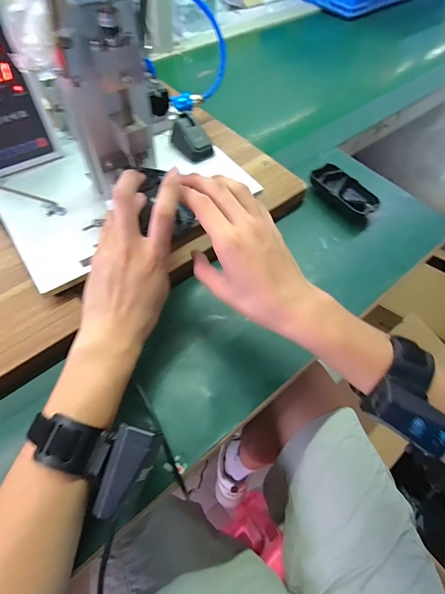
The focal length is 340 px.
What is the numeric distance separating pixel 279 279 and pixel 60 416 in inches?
8.26

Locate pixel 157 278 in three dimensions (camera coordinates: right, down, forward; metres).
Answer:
(-0.060, -0.017, 0.312)

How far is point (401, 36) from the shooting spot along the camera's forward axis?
3.837 feet

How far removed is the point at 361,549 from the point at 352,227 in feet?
1.39

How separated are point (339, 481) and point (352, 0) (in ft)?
3.60

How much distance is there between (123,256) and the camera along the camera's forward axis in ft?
0.98

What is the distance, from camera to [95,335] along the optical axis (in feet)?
0.97

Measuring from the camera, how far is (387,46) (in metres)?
1.19

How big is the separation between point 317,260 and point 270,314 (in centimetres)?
20.3

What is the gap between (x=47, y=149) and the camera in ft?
1.48

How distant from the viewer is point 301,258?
47.5 centimetres

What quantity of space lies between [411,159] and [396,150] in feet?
0.19

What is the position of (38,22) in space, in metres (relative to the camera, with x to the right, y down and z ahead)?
(-0.135, -0.201, 0.248)

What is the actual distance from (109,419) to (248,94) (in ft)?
4.27

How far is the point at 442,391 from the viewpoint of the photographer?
802 millimetres

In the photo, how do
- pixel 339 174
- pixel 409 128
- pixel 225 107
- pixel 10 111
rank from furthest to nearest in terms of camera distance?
1. pixel 225 107
2. pixel 409 128
3. pixel 339 174
4. pixel 10 111

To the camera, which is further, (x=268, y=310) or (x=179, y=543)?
(x=179, y=543)

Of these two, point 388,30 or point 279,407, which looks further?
point 388,30

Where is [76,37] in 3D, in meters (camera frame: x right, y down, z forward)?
(-0.117, -0.208, 0.272)

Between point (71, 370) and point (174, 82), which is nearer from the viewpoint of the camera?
point (71, 370)

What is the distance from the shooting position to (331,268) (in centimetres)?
46.6

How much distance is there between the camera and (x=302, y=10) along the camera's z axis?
2.993 feet

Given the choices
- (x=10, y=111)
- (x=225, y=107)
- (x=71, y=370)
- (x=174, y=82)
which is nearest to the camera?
(x=71, y=370)
